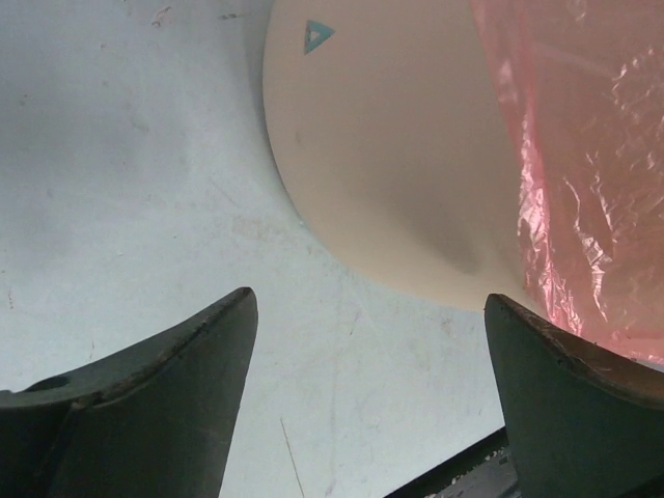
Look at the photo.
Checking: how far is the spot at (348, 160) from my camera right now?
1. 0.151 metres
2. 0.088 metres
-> 1
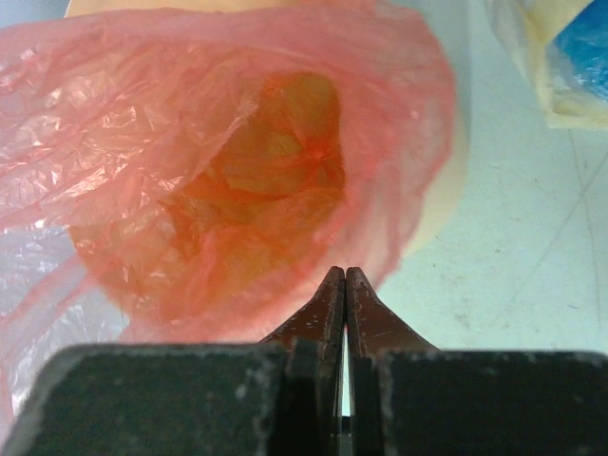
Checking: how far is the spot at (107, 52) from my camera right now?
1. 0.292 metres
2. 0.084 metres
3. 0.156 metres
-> 1
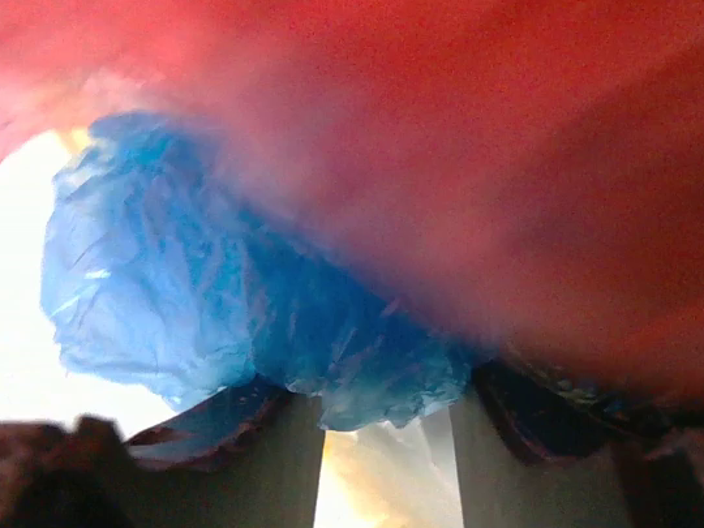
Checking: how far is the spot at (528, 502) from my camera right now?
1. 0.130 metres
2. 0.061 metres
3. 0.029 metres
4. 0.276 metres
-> 2
